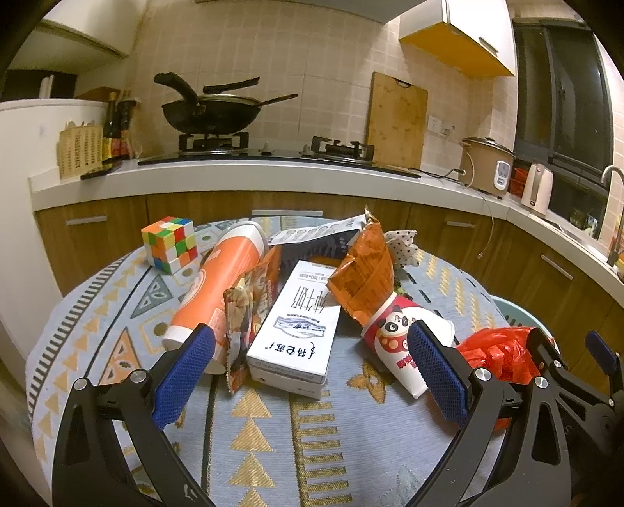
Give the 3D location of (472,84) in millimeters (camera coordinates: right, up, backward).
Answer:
(950, 1032, -885)

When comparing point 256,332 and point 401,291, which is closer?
point 256,332

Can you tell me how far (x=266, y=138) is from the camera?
89.7 centimetres

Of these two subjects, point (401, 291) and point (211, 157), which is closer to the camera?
point (401, 291)

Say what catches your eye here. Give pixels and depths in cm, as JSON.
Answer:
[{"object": "patterned tablecloth", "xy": [116, 312], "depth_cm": 19.7}, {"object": "white carton", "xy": [295, 332], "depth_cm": 17.0}]

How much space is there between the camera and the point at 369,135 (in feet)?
3.124

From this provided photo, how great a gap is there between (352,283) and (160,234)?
0.230 metres

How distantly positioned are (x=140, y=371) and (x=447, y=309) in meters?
0.297

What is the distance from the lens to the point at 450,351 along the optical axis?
0.079 meters

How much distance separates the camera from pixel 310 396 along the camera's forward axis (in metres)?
0.155

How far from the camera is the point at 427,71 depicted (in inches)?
33.63

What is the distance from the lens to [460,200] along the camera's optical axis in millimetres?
547

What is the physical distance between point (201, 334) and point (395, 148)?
1148 millimetres

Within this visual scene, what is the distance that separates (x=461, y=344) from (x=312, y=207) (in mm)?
393

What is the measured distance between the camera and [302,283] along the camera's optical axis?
0.220 m

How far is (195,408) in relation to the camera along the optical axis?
5.28 inches

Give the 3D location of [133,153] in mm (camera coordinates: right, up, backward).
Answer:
(-636, 377, -620)

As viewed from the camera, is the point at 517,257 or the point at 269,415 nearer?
the point at 269,415
